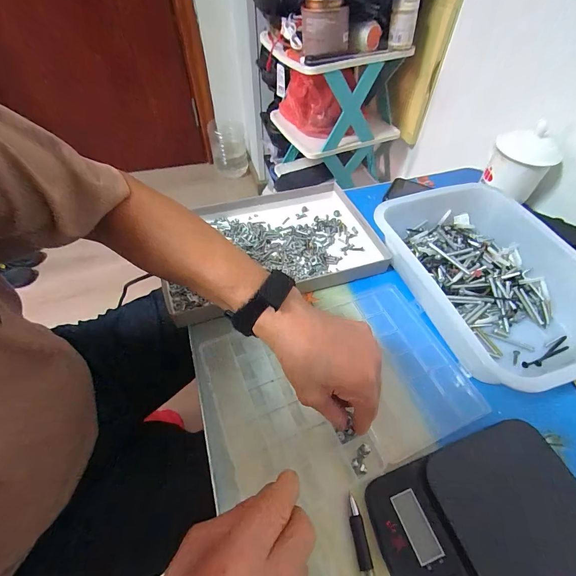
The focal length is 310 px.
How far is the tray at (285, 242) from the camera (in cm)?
44.0
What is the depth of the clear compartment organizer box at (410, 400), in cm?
34.3
